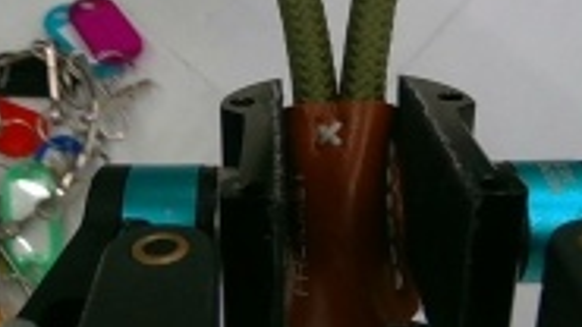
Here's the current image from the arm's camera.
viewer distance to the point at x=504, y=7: 11.0 inches
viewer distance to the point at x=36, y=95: 11.4 inches
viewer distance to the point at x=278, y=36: 11.4 inches
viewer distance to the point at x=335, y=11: 11.5 inches
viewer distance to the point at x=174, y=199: 3.3 inches
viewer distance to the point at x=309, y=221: 3.8 inches
